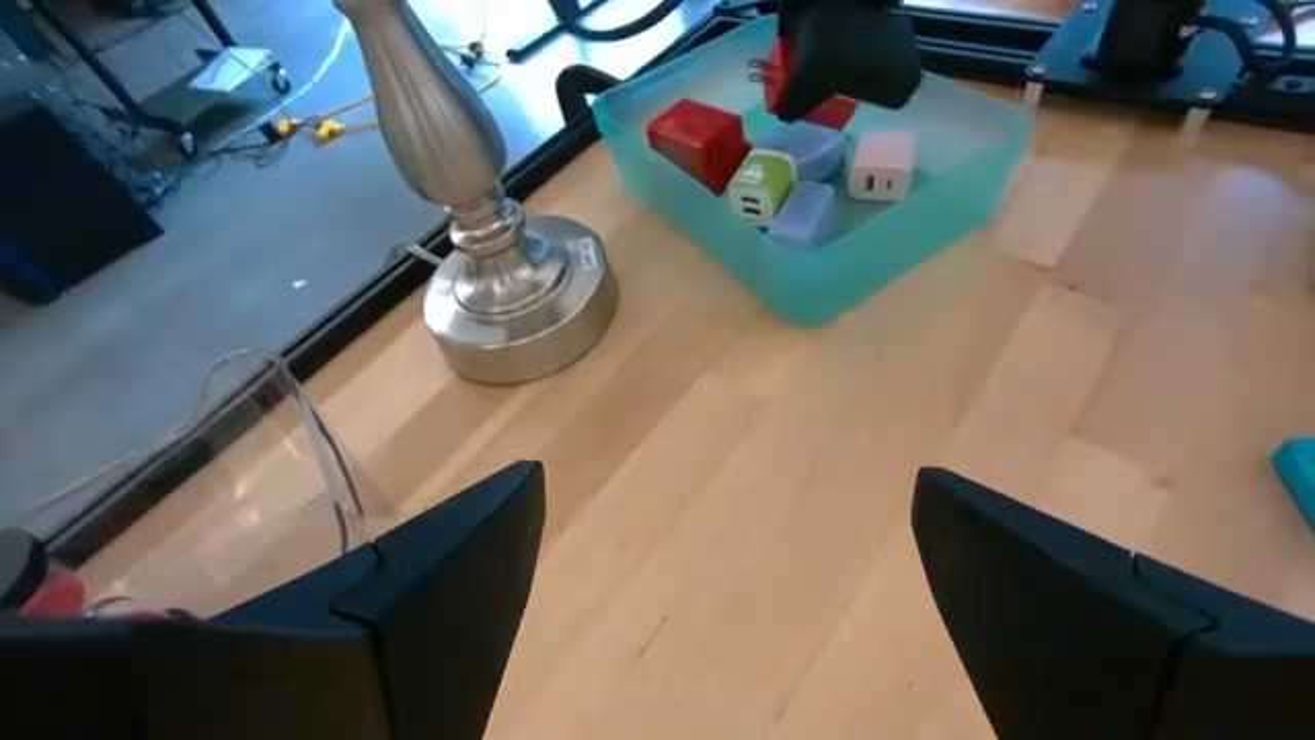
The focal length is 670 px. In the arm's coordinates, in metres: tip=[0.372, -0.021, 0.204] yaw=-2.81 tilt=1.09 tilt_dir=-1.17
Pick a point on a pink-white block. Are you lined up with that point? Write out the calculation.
Pink-white block: pixel (880, 165)
Spot straight below the gripper: below the image
Error right in the image: about 0.116 m
Error up in the image: about 0.350 m
Image right, in the arm's axes = (cos(yaw), sin(yaw)) = (cos(-2.81), sin(-2.81)) = (-0.946, -0.326)
Image up, in the arm's axes = (-sin(yaw), cos(yaw)) = (0.326, -0.946)
Move = error right * image right + error up * image up = 0.116 * (-0.946, -0.326) + 0.350 * (0.326, -0.946) = (0.004, -0.369) m
Target = tip + move = (0.372, -0.021) + (0.004, -0.369) = (0.376, -0.390) m
Distance to move = sqrt(0.004^2 + (-0.369)^2) = 0.369 m
Lined up (within 0.02 m)? 0.369 >= 0.02, so no
